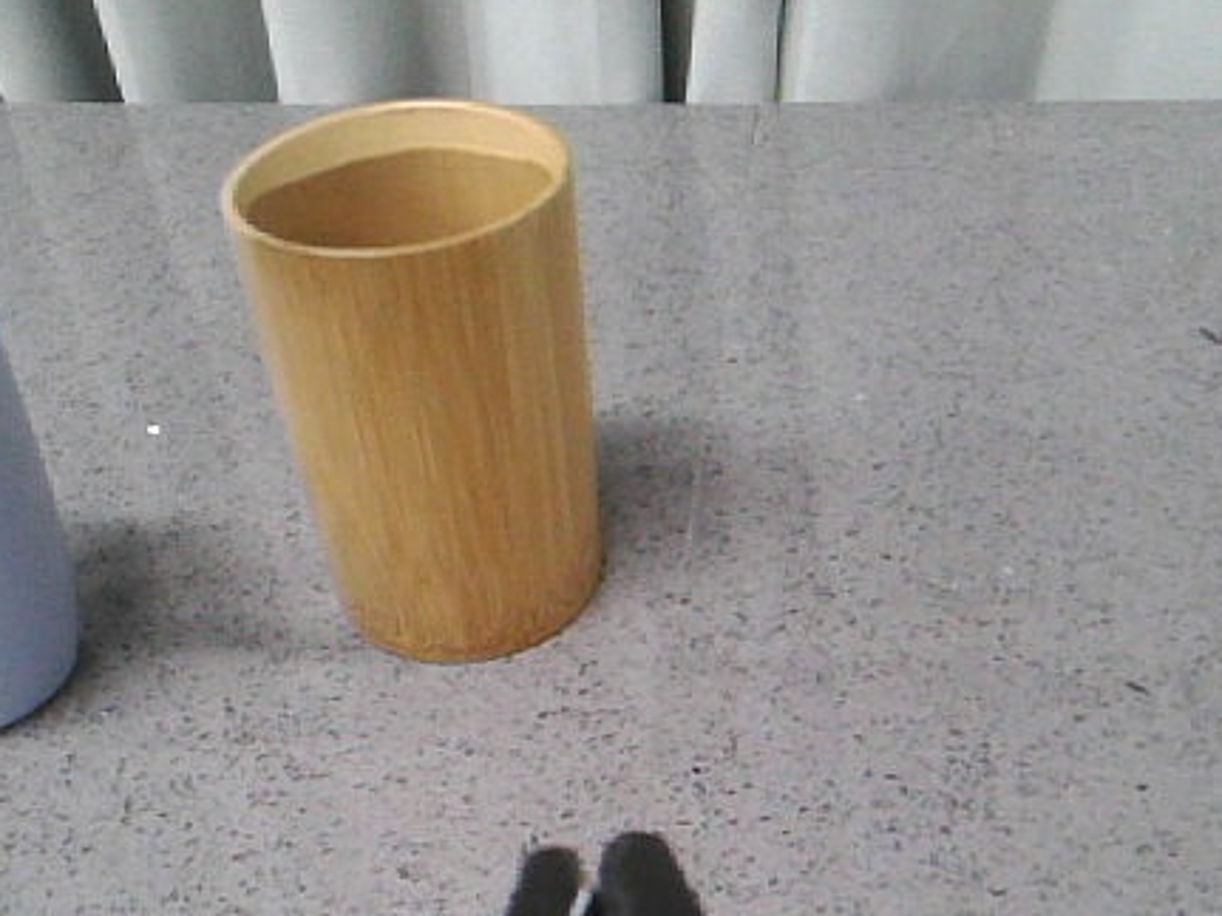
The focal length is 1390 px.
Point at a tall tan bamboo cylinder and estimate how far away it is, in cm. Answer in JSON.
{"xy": [466, 185], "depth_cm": 36.1}
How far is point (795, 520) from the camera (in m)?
0.423
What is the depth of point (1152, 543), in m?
0.404
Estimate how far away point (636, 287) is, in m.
0.530
